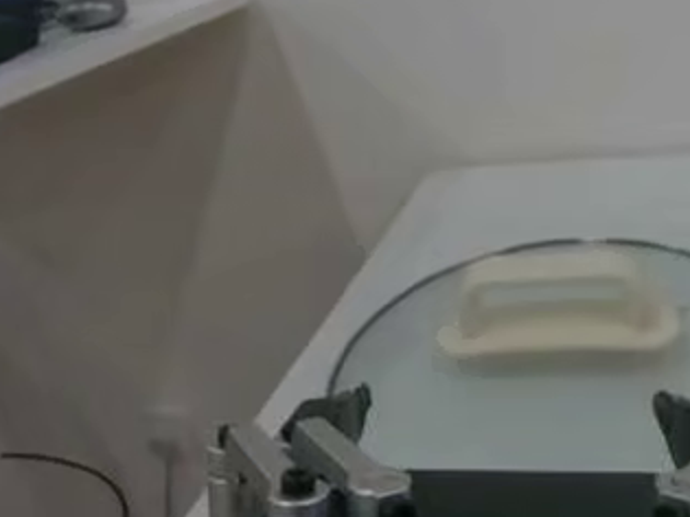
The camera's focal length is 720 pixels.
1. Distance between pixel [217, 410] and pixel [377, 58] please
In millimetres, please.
571
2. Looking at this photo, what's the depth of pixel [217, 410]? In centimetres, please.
105.7
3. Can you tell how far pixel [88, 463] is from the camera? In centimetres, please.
123.1
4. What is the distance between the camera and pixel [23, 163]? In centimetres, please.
96.2
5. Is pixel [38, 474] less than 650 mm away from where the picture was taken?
Nope.
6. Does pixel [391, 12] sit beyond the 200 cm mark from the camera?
Nope.
